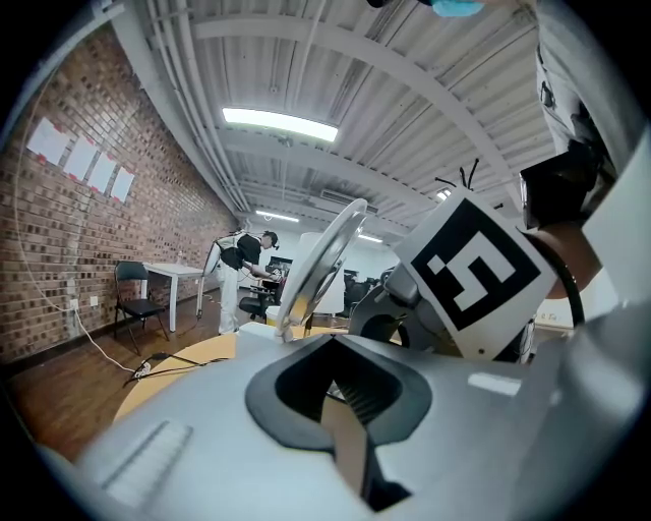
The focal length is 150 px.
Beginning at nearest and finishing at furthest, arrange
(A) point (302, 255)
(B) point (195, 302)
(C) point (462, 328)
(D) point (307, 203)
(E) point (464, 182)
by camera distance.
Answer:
(C) point (462, 328), (A) point (302, 255), (E) point (464, 182), (B) point (195, 302), (D) point (307, 203)

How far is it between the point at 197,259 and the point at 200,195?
1.302 meters

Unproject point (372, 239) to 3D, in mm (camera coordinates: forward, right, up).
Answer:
(4645, 1379, 648)

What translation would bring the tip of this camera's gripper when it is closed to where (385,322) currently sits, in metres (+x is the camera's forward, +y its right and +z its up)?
(0.026, 0.046, -0.005)

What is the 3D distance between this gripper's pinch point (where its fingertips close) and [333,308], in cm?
21.4

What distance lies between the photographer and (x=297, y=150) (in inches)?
82.70

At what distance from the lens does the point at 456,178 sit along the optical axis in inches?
82.83

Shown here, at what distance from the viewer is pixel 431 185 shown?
2.517 m

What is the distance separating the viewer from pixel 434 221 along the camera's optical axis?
2.93 inches

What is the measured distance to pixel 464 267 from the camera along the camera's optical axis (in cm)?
6.3

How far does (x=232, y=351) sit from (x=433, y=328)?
0.572 metres

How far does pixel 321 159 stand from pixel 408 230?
3.716m

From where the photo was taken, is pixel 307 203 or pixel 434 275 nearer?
pixel 434 275

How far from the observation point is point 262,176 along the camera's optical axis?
3159 millimetres

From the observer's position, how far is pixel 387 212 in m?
4.050

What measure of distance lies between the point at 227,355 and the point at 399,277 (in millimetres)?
545

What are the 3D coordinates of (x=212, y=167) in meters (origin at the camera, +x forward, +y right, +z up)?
(2.284, -2.240, 1.799)

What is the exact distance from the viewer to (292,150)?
81.86 inches

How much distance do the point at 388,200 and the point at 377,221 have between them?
1.014m

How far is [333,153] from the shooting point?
7.485ft

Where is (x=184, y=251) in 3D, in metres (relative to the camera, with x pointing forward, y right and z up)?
(2.166, -2.571, 0.155)

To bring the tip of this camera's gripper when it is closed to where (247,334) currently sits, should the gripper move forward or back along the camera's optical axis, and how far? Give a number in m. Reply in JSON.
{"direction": "forward", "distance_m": 0.024}

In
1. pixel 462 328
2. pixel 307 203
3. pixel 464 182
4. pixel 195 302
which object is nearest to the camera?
pixel 462 328

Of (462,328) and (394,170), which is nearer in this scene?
(462,328)

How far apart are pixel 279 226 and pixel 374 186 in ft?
10.931

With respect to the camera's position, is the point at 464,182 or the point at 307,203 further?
the point at 307,203

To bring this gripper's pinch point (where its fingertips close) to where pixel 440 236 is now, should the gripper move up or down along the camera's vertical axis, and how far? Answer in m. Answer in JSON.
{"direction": "up", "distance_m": 0.066}
